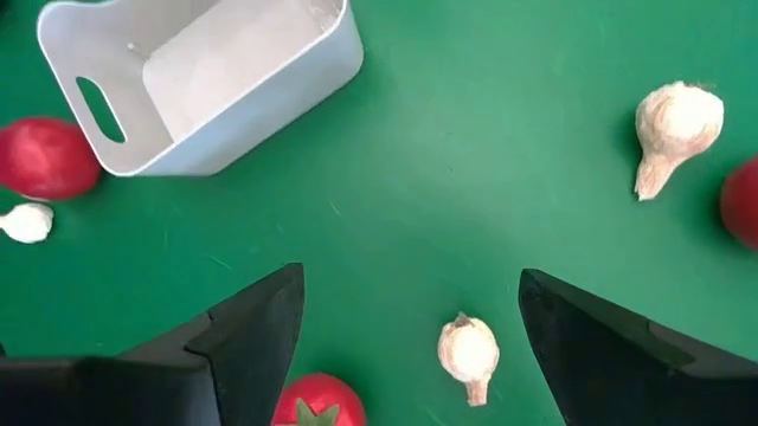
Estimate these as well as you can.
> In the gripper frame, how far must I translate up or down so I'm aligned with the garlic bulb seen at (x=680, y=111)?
Shift 3.5 centimeters up.
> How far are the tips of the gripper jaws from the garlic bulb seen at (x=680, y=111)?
Looks like 21.3 centimeters.
